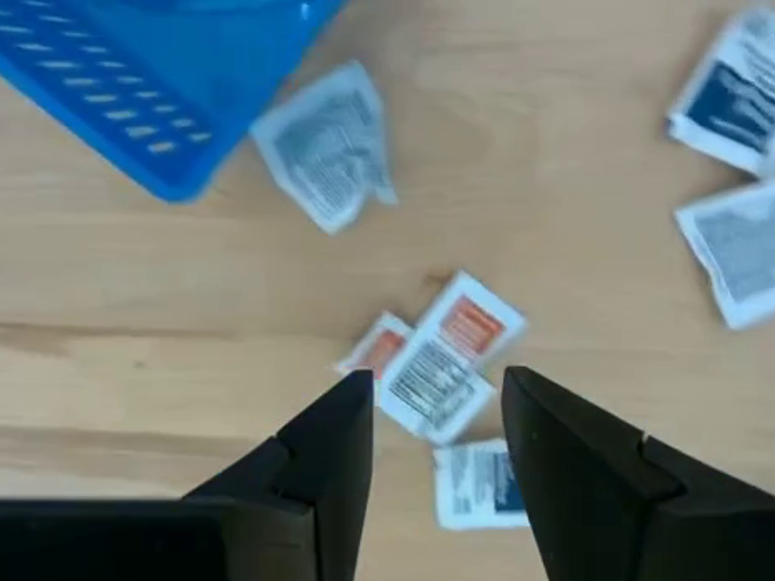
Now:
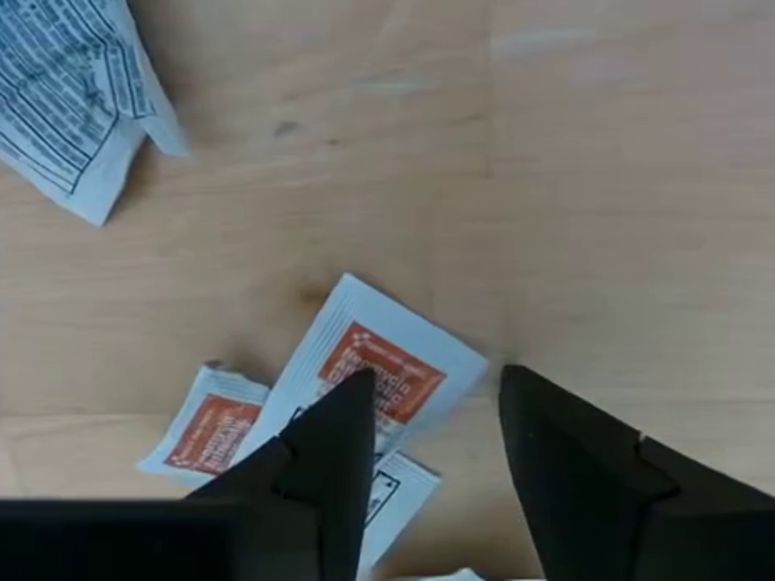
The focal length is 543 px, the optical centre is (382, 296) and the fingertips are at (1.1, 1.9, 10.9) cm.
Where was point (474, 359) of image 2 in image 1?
[520, 320]
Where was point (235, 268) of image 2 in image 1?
[401, 262]
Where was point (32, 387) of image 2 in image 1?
[275, 316]
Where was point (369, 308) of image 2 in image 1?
[471, 289]
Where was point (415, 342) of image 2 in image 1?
[493, 308]
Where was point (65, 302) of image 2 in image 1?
[306, 271]
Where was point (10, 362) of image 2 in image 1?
[266, 300]
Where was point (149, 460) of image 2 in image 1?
[341, 363]
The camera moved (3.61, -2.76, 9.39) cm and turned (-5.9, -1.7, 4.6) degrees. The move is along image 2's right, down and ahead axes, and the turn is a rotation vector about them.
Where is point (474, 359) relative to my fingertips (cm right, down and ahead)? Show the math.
Same point in image 1: (520, 320)
Lens distortion: small
Corrected for the turn = (520, 320) rotated by (5.9, 1.7, -4.6) degrees = (537, 252)
Parallax in y = 252 - 359 = -107 px
Pixels from centre = 252 - 296 = -44 px
Depth = (focal length * move down - pixels from centre * move ahead) / parallax = (543 * (-2.76) - (-44) * 9.39) / (-107) = (-1498.68 - (-413.16)) / (-107) = -1085.52 / (-107) = 10.1 cm
Right of the camera = (x - centre x) * depth / focal length = (474 - 382) * 10.1 / 543 = 1.7 cm
Down from the camera = (y - centre y) * depth / focal length = (359 - 296) * 10.1 / 543 = 1.2 cm
From the fingertips = (right, down, depth) - fingertips = (1.7, 1.2, 10.1) - (1.1, 1.9, 10.9) = (0.6, -0.7, -0.8) cm
Between the fingers? yes
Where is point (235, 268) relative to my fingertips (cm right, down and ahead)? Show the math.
Same point in image 1: (401, 262)
Lens distortion: small
Corrected for the turn = (401, 262) rotated by (5.9, 1.7, -4.6) degrees = (412, 203)
Parallax in x = 412 - 235 = 177 px
Pixels from centre = 412 - 382 = 30 px
Depth = (focal length * move right - pixels from centre * move ahead) / parallax = (543 * 3.61 - 30 * 9.39) / 177 = (1960.23 - 281.7) / 177 = 1678.53 / 177 = 9.5 cm
Right of the camera = (x - centre x) * depth / focal length = (235 - 382) * 9.5 / 543 = -2.6 cm
Down from the camera = (y - centre y) * depth / focal length = (268 - 296) * 9.5 / 543 = -0.5 cm
From the fingertips = (right, down, depth) - fingertips = (-2.6, -0.5, 9.5) - (1.1, 1.9, 10.9) = (-3.7, -2.4, -1.4) cm
Between the fingers? no
